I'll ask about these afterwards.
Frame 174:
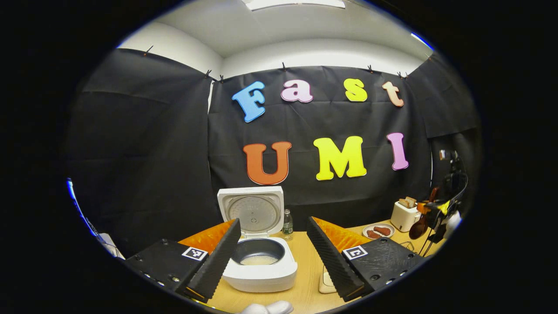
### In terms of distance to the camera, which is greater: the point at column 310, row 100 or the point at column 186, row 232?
point at column 310, row 100

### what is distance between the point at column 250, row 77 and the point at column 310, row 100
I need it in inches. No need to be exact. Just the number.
20

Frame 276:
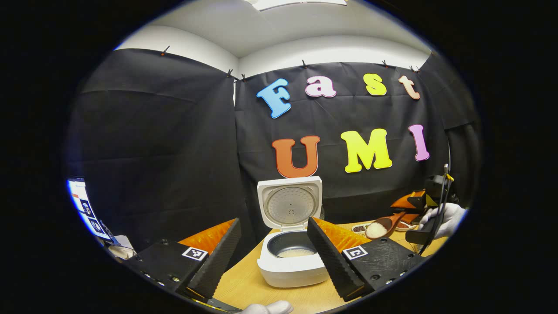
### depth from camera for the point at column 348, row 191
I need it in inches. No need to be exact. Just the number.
30

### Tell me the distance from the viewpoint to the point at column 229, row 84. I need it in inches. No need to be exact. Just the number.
36

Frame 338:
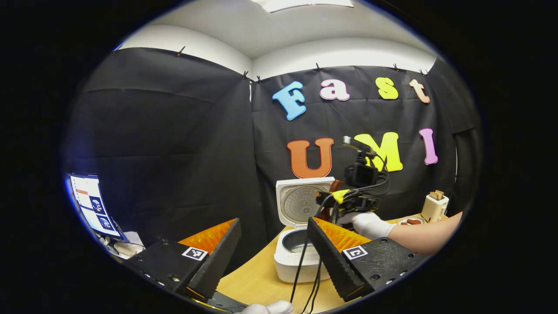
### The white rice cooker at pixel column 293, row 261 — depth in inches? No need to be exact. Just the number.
10

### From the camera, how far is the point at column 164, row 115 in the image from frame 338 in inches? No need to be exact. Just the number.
18

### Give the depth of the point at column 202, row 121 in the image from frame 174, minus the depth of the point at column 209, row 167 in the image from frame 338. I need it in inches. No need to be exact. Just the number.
5

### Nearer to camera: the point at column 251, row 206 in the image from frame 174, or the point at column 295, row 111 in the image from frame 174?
point at column 251, row 206 in the image from frame 174

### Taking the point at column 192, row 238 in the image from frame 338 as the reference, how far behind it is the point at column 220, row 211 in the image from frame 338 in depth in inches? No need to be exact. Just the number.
25

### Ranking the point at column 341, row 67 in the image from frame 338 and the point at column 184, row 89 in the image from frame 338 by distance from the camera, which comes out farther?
point at column 341, row 67 in the image from frame 338

